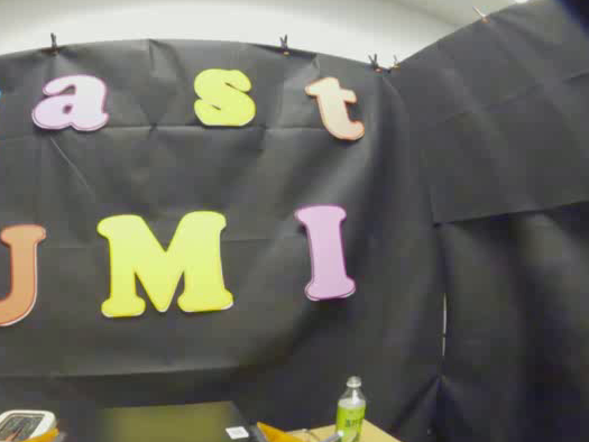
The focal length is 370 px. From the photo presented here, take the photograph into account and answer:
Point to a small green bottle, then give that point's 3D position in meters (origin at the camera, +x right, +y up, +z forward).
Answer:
(350, 416), at (0.147, -0.433, 0.652)

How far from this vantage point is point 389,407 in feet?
3.317

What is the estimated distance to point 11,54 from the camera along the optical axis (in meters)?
0.985

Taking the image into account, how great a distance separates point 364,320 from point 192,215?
0.618 m

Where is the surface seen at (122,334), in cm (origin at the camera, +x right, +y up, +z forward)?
(-42.2, -32.4, 80.2)

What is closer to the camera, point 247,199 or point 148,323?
point 148,323

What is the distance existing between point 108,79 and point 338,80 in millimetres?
885

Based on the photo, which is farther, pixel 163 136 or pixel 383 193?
pixel 383 193

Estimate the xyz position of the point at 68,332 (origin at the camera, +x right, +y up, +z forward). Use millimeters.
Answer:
(-553, -310, 746)

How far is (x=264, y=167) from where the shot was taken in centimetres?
116.1

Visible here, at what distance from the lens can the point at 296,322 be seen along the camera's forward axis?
974 millimetres

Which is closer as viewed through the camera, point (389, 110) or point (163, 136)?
point (163, 136)

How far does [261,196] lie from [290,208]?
3.63 inches

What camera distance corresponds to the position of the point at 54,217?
860 mm

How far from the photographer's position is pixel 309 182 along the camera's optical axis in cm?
119.2

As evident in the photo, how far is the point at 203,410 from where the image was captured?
54.1 centimetres

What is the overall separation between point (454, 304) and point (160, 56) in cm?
141.1

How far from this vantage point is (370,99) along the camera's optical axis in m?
1.451
